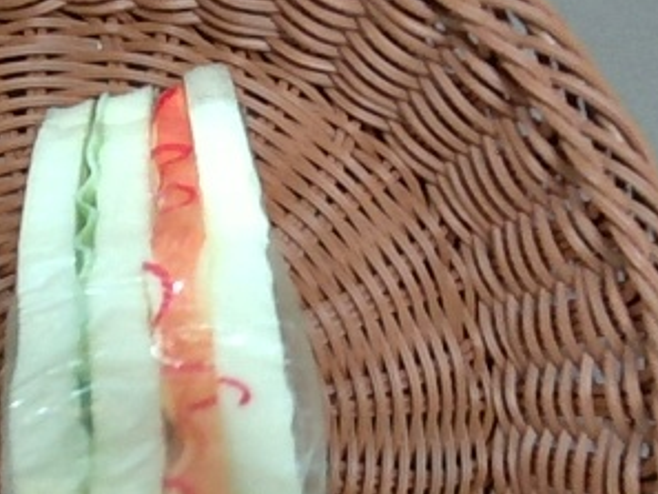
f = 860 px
[request] between the sandwich @ (165, 397) and the spot at pixel (515, 348) which is further from camera
Write "missing" for anything that's not in the picture.
[reply] the spot at pixel (515, 348)
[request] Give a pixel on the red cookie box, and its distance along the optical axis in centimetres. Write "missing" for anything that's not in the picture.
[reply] missing
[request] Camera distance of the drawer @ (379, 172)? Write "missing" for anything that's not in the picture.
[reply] missing
